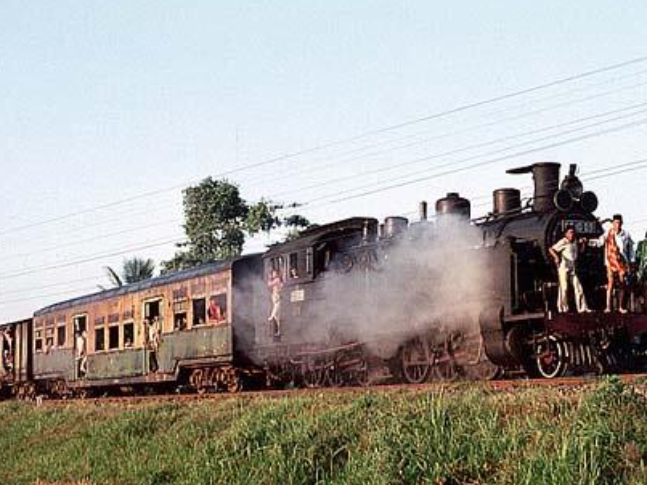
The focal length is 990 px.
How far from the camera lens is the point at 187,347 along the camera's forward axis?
26.2 meters

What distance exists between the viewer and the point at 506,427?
38.4 feet

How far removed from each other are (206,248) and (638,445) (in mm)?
46836

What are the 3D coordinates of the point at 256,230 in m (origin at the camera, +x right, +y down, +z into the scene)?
(-3.76, -0.67, 55.83)

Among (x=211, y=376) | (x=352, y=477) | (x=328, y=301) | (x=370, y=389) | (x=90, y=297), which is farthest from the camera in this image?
(x=90, y=297)

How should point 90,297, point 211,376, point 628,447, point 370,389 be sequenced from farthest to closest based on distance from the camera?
point 90,297 > point 211,376 > point 370,389 > point 628,447

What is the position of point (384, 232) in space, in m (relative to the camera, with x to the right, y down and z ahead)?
(1.26, -0.22, 20.52)

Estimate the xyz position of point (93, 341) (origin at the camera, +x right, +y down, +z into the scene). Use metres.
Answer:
(-7.29, 3.15, 31.94)

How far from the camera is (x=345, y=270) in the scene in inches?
834

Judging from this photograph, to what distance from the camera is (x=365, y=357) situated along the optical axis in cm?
2054

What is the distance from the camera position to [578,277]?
1676 centimetres

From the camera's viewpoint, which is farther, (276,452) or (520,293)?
(520,293)

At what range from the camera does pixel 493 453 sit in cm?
1126

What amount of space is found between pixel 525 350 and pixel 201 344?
423 inches

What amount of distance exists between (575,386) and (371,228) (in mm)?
9012

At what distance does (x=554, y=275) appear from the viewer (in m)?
17.2

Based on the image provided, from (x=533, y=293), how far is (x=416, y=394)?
3.64m

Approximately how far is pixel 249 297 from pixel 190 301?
2404 millimetres

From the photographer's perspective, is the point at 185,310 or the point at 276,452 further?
the point at 185,310

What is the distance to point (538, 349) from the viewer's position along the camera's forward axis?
55.4 ft

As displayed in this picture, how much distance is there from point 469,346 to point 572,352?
216 cm

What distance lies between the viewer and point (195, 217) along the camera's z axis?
2230 inches

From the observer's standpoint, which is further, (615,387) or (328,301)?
(328,301)
